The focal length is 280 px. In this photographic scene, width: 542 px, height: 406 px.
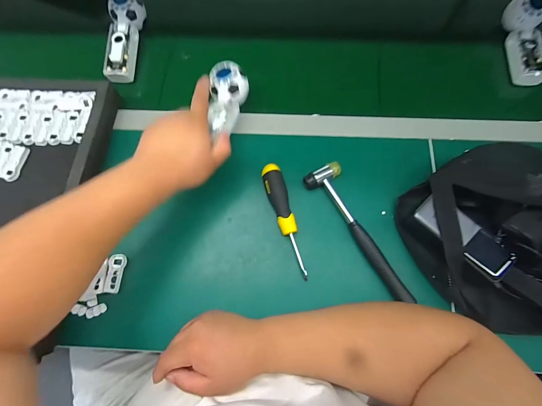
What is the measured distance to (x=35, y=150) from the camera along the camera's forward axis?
0.435 metres

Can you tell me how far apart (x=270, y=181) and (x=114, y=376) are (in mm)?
453

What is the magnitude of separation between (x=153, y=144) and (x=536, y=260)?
48.5 cm

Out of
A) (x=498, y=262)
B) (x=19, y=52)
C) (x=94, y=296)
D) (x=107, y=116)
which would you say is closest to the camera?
(x=498, y=262)

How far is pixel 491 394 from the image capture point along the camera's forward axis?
9.91 inches

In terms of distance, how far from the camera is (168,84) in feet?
1.845

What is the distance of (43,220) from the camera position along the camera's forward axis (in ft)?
0.853

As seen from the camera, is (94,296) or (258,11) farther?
(258,11)

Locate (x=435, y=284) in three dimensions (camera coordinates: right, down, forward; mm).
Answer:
(234, 116, 388)

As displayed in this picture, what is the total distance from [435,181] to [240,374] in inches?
13.99

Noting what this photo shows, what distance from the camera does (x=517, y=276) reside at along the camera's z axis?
35.6 centimetres

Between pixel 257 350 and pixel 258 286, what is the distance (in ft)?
0.323

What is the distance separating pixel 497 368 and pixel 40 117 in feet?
2.244

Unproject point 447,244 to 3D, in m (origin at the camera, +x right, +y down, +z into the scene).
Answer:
(0.230, 0.054, 0.359)

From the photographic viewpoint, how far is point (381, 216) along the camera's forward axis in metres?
0.429

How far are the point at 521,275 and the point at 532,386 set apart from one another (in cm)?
15.8

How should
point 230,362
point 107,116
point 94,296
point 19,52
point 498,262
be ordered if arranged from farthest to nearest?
point 19,52 → point 107,116 → point 94,296 → point 498,262 → point 230,362

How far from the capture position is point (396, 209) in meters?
0.427

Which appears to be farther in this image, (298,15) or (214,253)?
(298,15)

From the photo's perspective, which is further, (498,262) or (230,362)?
(498,262)

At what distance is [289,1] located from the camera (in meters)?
0.705

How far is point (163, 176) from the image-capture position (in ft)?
1.061

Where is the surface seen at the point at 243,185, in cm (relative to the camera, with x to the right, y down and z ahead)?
(-4.5, -2.7, 44.9)
